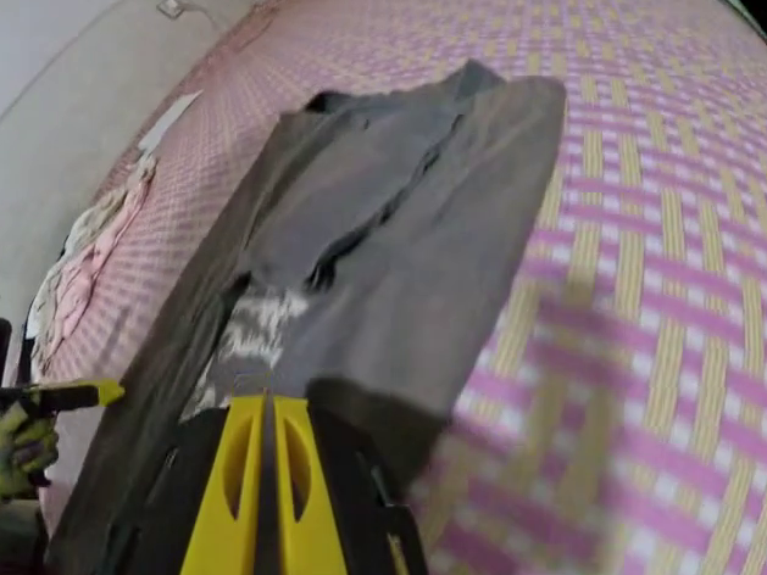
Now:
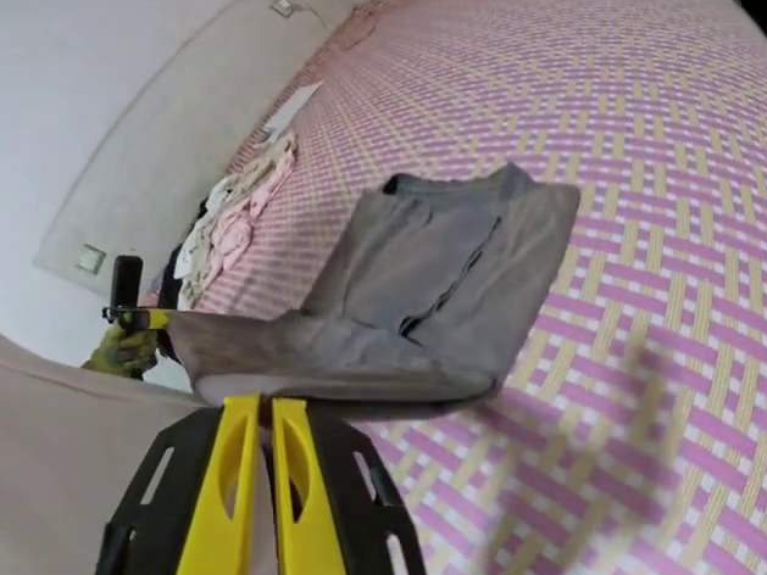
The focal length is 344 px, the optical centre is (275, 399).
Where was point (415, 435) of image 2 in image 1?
out of view
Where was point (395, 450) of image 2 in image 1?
out of view
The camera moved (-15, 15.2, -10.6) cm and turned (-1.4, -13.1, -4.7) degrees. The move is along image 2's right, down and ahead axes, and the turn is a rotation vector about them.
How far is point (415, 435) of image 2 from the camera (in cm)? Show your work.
Match in image 1: out of view, so can't triangulate
Depth by eye ~ 29.4 cm
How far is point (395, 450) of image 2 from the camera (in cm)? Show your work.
Match in image 1: out of view, so can't triangulate
Depth by eye ~ 30.6 cm
